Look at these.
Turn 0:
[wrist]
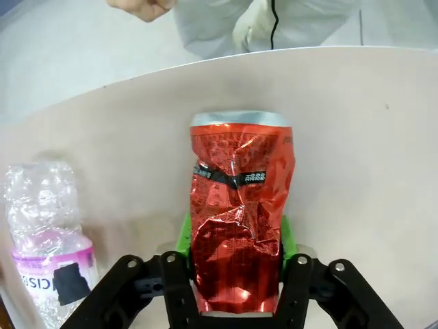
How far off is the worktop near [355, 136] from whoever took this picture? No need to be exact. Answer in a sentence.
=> From where the picture was taken, the worktop near [355, 136] is about 15 cm away.
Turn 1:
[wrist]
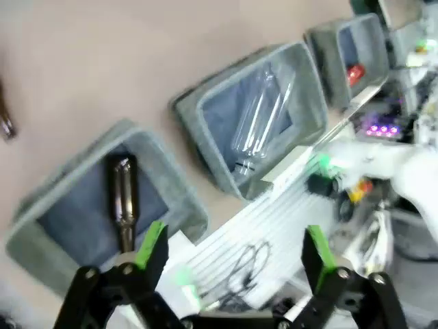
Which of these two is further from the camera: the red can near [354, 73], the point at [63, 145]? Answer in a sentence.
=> Between the red can near [354, 73] and the point at [63, 145], the object deeper in the scene is the red can near [354, 73].
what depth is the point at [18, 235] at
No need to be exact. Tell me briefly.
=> The depth of the point at [18, 235] is 29 cm.
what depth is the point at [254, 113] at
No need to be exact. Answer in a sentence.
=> From where the picture was taken, the point at [254, 113] is about 52 cm away.
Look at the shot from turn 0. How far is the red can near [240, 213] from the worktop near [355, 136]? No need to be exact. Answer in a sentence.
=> As the crow flies, the red can near [240, 213] to the worktop near [355, 136] is 10 cm.
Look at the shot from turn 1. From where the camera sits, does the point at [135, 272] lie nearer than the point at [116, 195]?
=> Yes
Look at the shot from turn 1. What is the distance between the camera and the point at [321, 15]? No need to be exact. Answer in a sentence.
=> From the lens, the point at [321, 15] is about 58 cm away.
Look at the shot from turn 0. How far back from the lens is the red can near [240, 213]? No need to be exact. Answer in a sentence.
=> Measured from the camera, the red can near [240, 213] is 11 cm away.
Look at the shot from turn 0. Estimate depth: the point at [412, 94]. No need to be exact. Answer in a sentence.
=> The z-distance from the camera to the point at [412, 94] is 14 cm.
